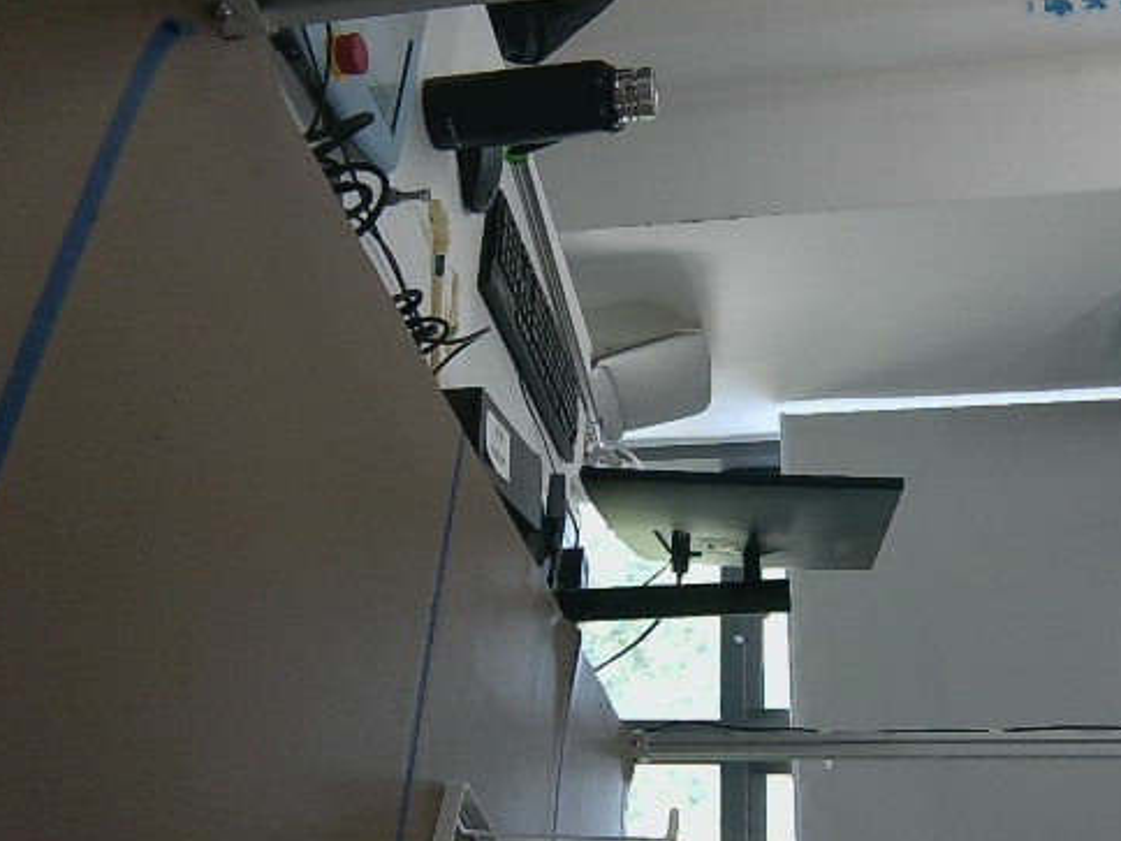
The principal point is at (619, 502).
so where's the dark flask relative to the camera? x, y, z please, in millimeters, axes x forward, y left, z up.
1038, 67, 385
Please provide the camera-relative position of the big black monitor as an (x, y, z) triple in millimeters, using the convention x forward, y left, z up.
1167, -140, -20
